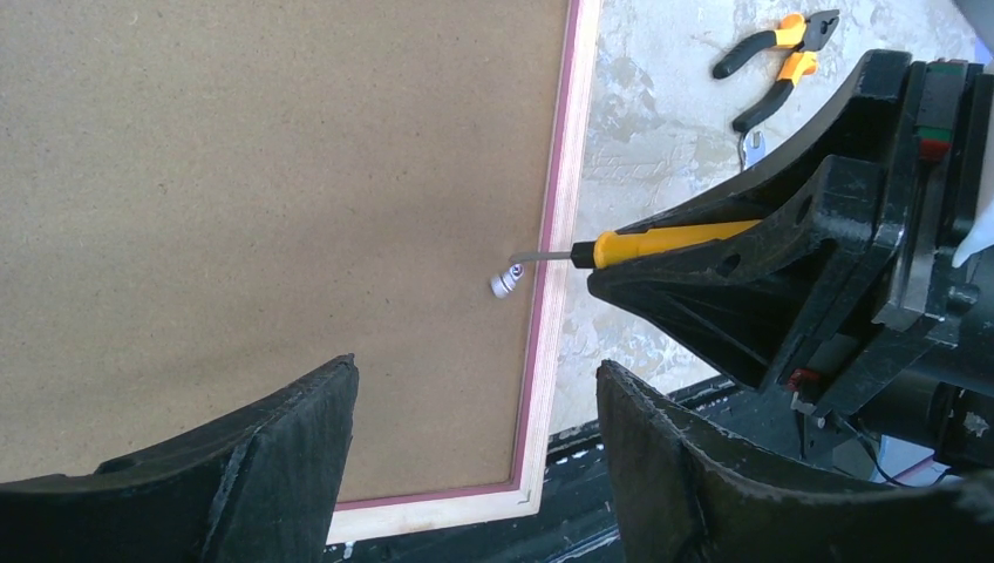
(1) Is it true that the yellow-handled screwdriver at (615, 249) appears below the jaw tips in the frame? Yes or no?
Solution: no
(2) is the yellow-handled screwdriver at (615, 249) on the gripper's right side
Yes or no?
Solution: yes
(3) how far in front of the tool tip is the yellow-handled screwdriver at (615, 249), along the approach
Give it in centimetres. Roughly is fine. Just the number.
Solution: 7
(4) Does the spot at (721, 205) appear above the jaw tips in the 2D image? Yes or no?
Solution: yes
